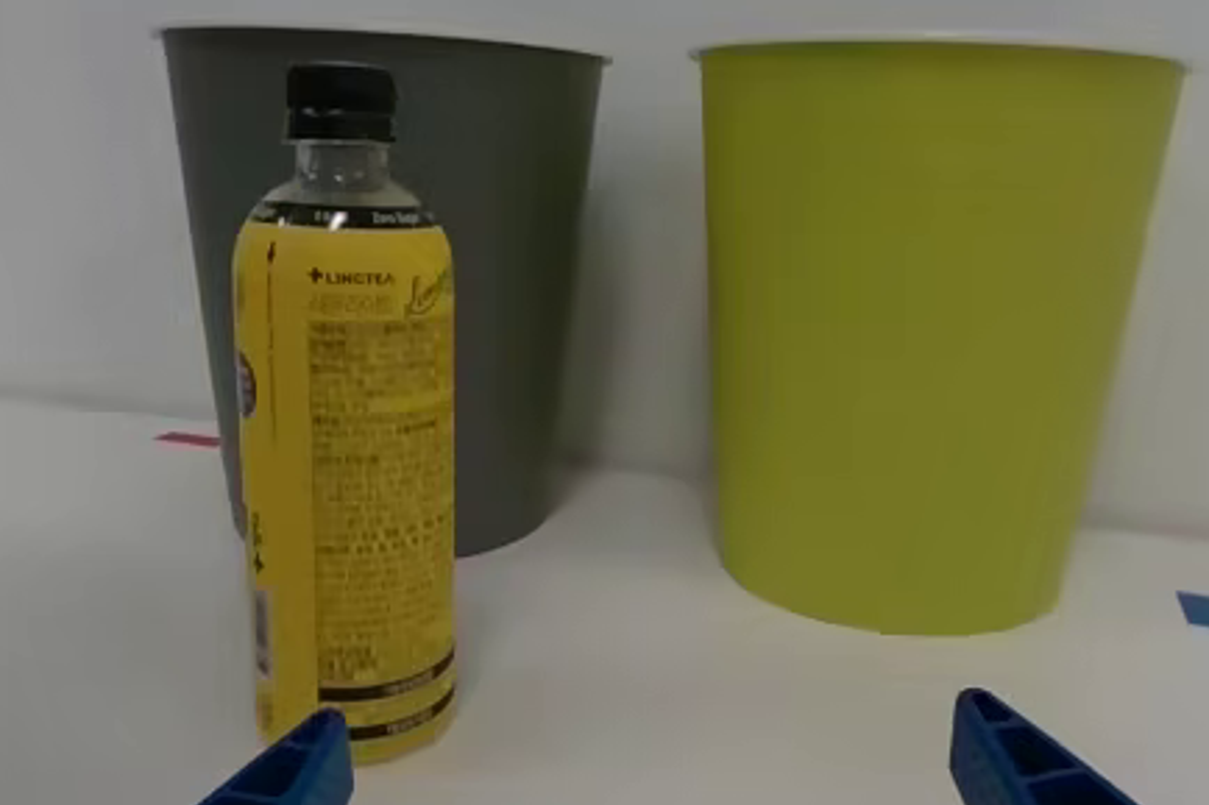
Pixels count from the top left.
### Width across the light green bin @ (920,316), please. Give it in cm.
16.5 cm

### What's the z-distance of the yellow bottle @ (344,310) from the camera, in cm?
29.5 cm

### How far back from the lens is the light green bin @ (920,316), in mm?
402 mm

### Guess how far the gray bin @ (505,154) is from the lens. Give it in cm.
45.1 cm

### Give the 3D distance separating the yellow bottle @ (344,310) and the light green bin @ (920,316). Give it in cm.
21.1 cm

